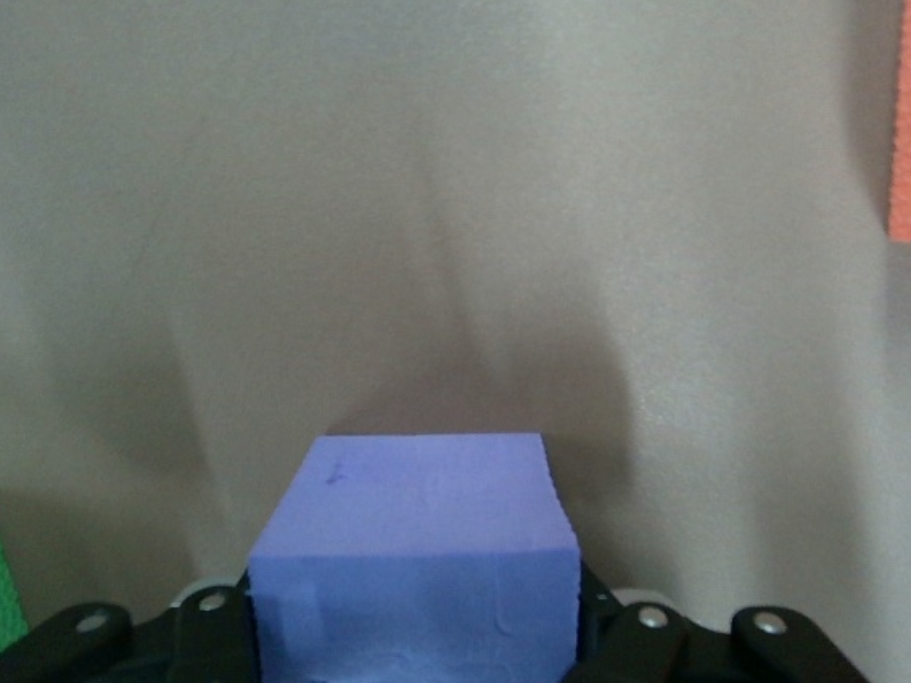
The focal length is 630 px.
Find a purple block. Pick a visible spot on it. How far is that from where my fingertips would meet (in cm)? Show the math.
Where the fingertips would meet: pixel (423, 568), depth ≈ 16.4 cm
Purple block: pixel (416, 558), depth ≈ 10.9 cm
Ahead = object depth − fingertip depth = 10.9 − 16.4 = -5.5 cm
Right of the fingertips ≈ 0.2 cm
Down from the fingertips ≈ -2.3 cm
Straight-line distance = √(ahead² + right² + down²) = √((-5.5)² + 0.2² + (-2.3)²) = 6.0 cm
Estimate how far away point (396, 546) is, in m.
0.11
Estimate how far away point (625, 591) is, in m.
0.12
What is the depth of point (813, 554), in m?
0.17
